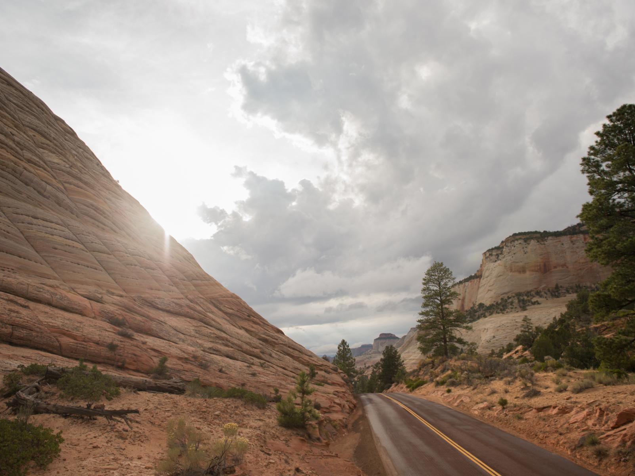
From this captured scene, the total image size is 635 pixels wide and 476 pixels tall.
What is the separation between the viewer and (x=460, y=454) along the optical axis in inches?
466

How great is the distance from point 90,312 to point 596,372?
30.2 metres

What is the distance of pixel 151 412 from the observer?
1215cm

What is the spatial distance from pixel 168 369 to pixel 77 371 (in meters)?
6.53

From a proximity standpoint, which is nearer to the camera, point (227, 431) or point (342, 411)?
point (227, 431)

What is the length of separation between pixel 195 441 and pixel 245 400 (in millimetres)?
9521

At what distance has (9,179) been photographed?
22.9 metres

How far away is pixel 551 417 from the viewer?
13916 millimetres

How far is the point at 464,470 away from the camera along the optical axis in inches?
403

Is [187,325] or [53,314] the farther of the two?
[187,325]

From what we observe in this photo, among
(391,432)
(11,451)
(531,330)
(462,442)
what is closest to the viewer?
(11,451)

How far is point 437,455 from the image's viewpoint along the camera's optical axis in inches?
470

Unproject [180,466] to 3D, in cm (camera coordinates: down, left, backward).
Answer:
(609, 364, -816)

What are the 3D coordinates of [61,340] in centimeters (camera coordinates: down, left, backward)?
(530, 1314, -1578)

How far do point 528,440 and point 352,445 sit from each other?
8.07 metres

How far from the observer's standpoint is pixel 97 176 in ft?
118

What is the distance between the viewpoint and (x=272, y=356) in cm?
3233

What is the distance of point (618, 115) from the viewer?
14841mm

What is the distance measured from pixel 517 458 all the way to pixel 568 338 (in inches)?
1005

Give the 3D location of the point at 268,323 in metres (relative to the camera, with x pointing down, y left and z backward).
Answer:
(12.18, 6.93, -43.31)

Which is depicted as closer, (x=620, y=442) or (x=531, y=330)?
(x=620, y=442)

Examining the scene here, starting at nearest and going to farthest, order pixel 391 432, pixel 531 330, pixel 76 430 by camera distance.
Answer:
pixel 76 430 < pixel 391 432 < pixel 531 330

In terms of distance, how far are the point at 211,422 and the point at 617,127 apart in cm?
2337
